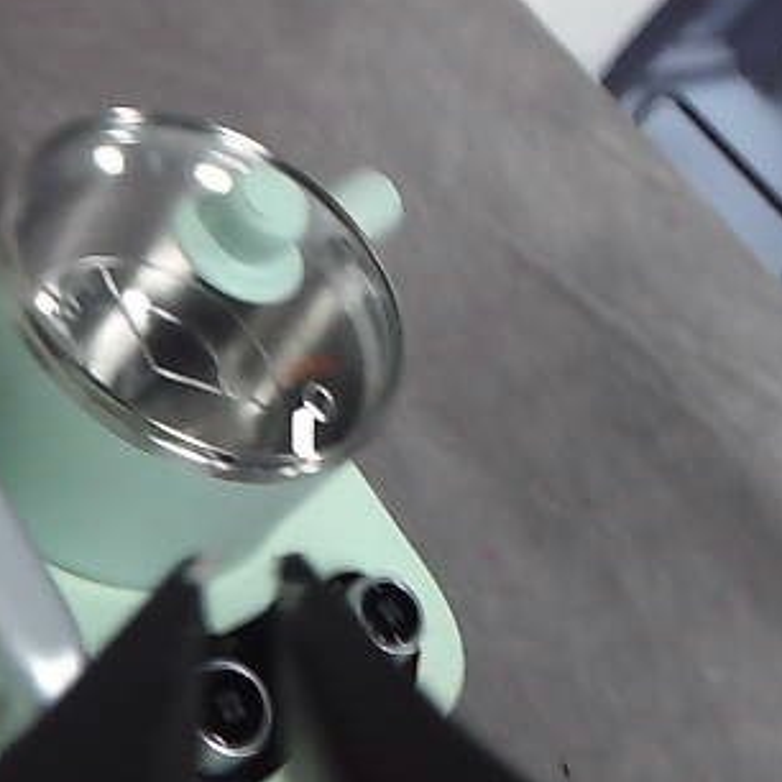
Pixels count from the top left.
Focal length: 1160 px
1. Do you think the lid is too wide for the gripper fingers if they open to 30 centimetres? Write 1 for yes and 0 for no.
0
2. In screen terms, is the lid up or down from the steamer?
up
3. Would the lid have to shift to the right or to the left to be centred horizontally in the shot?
right
